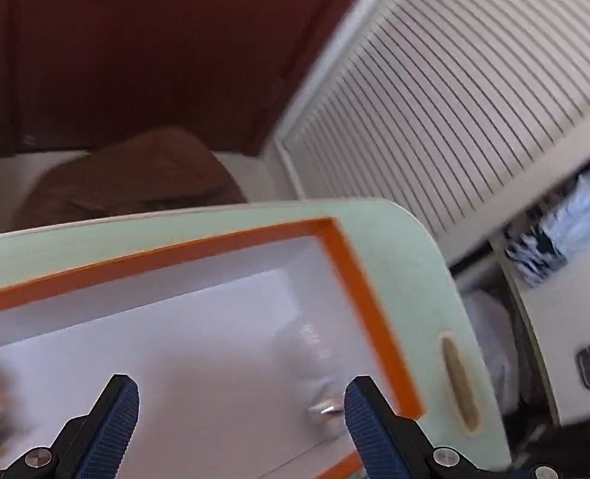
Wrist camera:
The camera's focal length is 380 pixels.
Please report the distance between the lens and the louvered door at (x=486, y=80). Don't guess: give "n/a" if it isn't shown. 568 mm
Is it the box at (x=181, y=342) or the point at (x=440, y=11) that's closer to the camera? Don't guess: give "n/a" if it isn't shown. The box at (x=181, y=342)
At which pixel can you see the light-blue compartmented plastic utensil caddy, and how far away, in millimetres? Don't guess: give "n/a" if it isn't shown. n/a
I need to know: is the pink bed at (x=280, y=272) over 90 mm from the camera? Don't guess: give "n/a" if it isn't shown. n/a
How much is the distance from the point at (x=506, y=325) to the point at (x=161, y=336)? 732 mm
